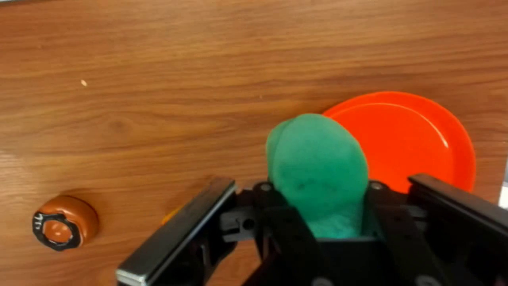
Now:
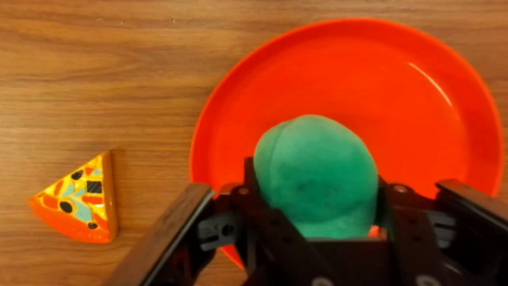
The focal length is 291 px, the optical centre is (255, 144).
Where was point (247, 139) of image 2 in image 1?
hidden
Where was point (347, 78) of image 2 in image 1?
[374, 123]
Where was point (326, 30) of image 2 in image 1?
[360, 99]
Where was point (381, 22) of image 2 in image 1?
[395, 93]
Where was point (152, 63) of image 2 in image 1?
[242, 125]
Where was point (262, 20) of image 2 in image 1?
[316, 92]
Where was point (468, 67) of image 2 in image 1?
[449, 114]
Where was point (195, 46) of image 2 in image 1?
[272, 112]
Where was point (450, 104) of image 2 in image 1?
[440, 133]
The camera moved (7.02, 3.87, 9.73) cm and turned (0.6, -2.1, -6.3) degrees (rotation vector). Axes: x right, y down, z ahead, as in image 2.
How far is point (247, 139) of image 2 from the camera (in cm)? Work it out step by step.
Same point in image 1: hidden, so can't triangulate
Estimated depth ≈ 20.0 cm
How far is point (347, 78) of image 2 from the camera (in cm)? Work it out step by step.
Same point in image 1: (374, 123)
Lens distortion: small
Without the rotation = (374, 123) rotated by (-0.6, 2.1, 6.3) degrees = (388, 140)
Disparity in y = 140 - 78 = 62 px
Pixels from centre = 140 - 144 = -4 px
Depth = (focal length × move down - pixels from centre × move ahead) / disparity = (291 × 3.87 - (-4) × 9.73) / 62 = (1126.17 - (-38.92)) / 62 = 1165.09 / 62 = 18.8 cm
